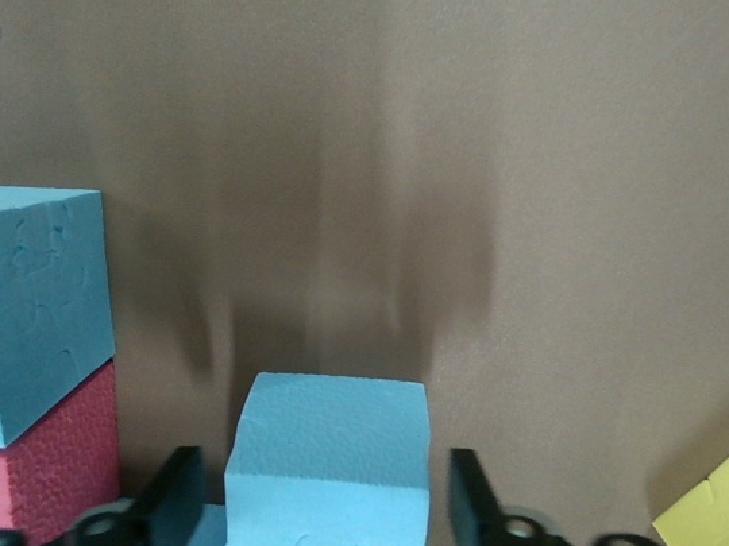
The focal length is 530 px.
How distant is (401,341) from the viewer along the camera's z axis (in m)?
0.183

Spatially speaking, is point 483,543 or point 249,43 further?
point 249,43

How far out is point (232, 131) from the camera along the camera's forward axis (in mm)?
167

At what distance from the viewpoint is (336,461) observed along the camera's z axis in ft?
0.443

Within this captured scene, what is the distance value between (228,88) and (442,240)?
0.273 feet

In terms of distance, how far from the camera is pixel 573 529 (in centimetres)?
20.3

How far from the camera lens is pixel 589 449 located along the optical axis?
194mm

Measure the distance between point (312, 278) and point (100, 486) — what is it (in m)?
0.108

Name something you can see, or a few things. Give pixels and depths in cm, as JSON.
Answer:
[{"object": "light blue block", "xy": [328, 494], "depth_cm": 13.0}]

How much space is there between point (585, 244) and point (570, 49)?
0.200 ft

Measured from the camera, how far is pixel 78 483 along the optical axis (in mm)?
168

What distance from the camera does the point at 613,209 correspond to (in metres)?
0.171

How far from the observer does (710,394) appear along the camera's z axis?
187 mm

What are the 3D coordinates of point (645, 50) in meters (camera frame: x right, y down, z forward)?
(0.084, -0.067, 0.159)

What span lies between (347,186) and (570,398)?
0.362 ft

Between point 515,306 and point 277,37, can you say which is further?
point 515,306

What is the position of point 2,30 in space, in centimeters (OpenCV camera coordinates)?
(-11.1, -7.4, 16.0)

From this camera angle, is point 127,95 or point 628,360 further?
point 628,360
